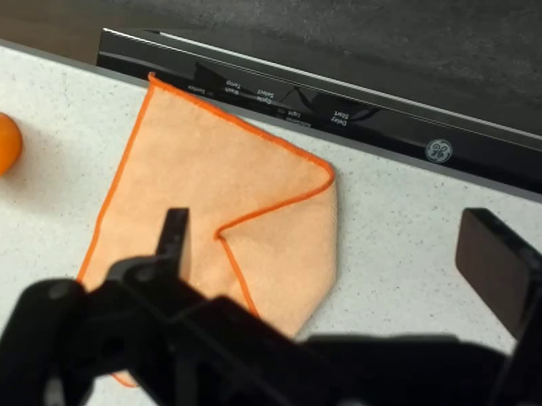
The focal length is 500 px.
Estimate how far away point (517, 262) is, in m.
0.127
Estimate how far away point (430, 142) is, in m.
0.411
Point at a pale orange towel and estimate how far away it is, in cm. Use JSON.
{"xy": [205, 164], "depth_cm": 40.2}
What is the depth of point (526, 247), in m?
0.130
